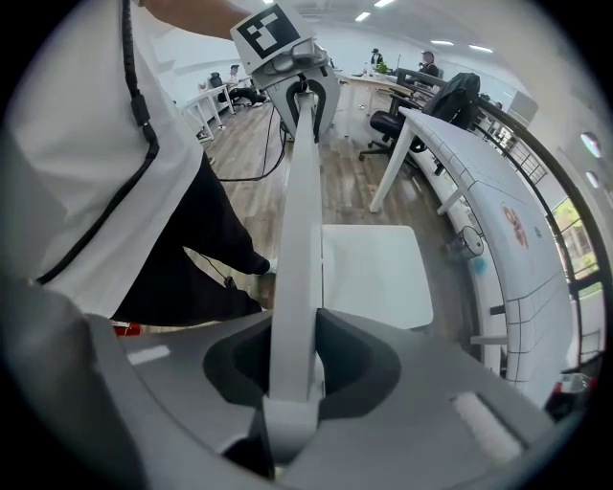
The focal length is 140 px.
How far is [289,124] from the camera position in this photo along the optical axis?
0.184m

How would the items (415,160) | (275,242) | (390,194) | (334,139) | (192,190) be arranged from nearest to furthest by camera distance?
1. (192,190)
2. (275,242)
3. (390,194)
4. (415,160)
5. (334,139)

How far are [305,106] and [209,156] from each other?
2254 mm

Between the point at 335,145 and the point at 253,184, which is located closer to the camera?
the point at 253,184

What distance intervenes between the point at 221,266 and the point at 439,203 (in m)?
2.018

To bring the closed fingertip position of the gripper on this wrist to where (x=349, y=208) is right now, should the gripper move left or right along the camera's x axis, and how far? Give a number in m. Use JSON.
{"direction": "right", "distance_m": 0.349}

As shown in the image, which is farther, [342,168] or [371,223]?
[342,168]

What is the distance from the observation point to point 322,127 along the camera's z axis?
18.4cm

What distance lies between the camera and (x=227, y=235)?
41.8 centimetres

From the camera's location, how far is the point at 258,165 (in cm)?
144.8

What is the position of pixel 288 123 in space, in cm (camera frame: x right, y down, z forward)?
(-2.7, -17.5, 18.2)

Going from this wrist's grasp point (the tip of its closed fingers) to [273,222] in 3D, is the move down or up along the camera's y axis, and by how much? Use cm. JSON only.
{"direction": "up", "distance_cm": 19.1}

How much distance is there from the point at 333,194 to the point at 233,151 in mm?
1536

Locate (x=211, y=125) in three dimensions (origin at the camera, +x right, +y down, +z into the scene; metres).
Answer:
(-2.130, -2.561, 2.373)

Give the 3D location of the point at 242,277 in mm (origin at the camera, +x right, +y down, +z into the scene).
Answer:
(-433, 251, 922)

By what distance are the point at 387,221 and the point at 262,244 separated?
97.0cm

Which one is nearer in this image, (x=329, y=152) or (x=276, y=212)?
(x=276, y=212)

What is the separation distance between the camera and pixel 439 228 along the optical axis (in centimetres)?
99.9

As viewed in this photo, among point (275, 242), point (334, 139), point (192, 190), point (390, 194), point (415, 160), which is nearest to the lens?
point (192, 190)

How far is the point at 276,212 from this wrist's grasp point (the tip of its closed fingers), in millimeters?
1092

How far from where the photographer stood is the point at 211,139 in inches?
75.57

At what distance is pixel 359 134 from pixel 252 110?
8.598 ft

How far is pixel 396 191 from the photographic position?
1.191m

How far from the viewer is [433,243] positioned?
3.096 feet

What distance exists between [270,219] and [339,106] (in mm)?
2796

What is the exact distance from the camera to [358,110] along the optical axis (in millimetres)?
2258

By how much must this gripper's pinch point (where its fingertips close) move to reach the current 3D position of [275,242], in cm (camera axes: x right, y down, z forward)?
(-21.6, -3.6, 91.4)
